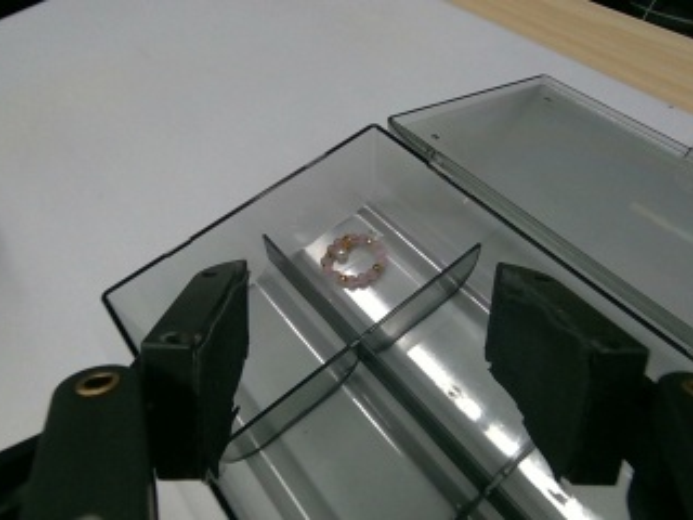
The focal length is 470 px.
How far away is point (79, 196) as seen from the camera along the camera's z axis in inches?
9.67

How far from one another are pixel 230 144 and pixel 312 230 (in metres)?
0.09

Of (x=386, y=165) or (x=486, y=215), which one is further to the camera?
(x=386, y=165)

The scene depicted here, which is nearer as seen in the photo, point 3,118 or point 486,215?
point 486,215

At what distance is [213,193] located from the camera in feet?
0.78

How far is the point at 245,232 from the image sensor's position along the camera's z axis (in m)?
0.18

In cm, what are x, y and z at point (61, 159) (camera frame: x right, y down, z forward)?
(-16.6, -5.9, 26.4)

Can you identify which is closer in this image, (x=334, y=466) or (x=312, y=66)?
(x=334, y=466)

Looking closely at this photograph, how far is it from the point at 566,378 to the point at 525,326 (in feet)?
0.05

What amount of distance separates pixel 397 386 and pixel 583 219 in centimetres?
11.5

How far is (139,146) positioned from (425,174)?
0.564ft

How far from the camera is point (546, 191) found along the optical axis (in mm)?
222

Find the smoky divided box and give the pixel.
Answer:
[189, 265]

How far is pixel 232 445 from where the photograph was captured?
0.483 ft

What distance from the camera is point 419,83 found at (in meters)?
0.27

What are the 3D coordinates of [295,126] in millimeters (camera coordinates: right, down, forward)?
(-29, -74, 262)

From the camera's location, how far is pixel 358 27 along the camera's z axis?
312 millimetres

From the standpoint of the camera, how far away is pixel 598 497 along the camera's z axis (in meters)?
0.14
